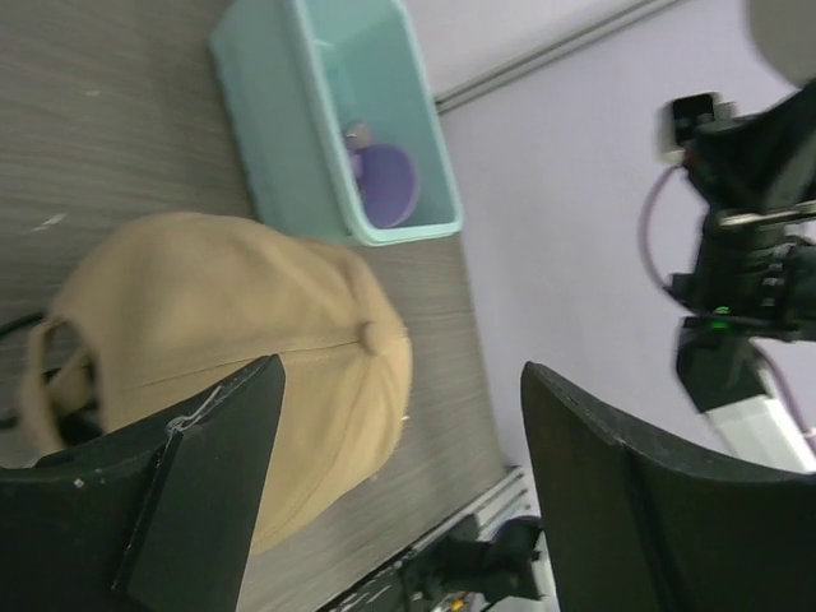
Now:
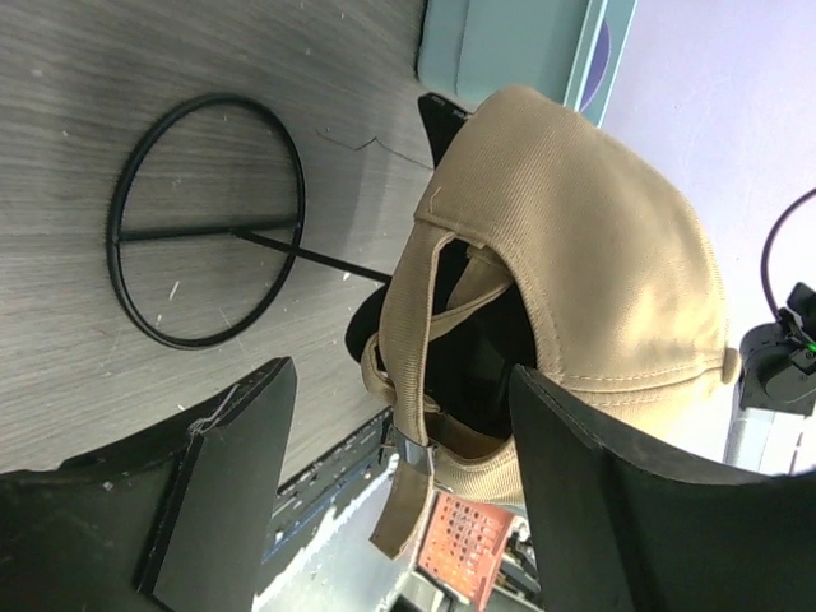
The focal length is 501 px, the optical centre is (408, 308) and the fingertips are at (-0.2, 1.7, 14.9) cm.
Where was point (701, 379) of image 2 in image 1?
[308, 356]
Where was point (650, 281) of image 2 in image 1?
[183, 291]
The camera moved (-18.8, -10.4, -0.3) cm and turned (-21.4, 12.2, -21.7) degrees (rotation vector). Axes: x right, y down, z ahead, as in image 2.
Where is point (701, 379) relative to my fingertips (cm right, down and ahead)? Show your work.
In image 1: (308, 356)
Lens distortion: small
Corrected for the turn = (308, 356) rotated by (21.4, -12.2, 21.7) degrees = (209, 97)
Shift in x = 209 - 701 = -492 px
Pixels from centre = 209 - 408 = -199 px
Depth = (focal length * move right - pixels from centre * move ahead) / shift = (501 * (-18.8) - (-199) * (-0.3)) / (-492) = (-9418.8 - 59.7) / (-492) = -9478.5 / (-492) = 19.3 cm
Right of the camera ≈ 11.5 cm
Down from the camera ≈ 2.8 cm
Offset = (right, down, depth) - fingertips = (11.5, 2.8, 19.3) - (-0.2, 1.7, 14.9) = (11.7, 1.1, 4.4) cm
Would closing now pinch that exact spot? no
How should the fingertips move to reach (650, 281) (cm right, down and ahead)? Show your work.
In image 1: (183, 291)
Lens distortion: small
Corrected for the turn = (183, 291) rotated by (21.4, -12.2, 21.7) degrees = (69, -56)
Shift in x = 69 - 650 = -581 px
Pixels from centre = 69 - 408 = -339 px
Depth = (focal length * move right - pixels from centre * move ahead) / shift = (501 * (-18.8) - (-339) * (-0.3)) / (-581) = (-9418.8 - 101.7) / (-581) = -9520.5 / (-581) = 16.4 cm
Right of the camera = (x - centre x) * depth / focal length = (650 - 408) * 16.4 / 501 = 7.9 cm
Down from the camera = (y - centre y) * depth / focal length = (281 - 308) * 16.4 / 501 = -0.9 cm
Offset = (right, down, depth) - fingertips = (7.9, -0.9, 16.4) - (-0.2, 1.7, 14.9) = (8.1, -2.6, 1.5) cm
Would closing now pinch that exact spot? no
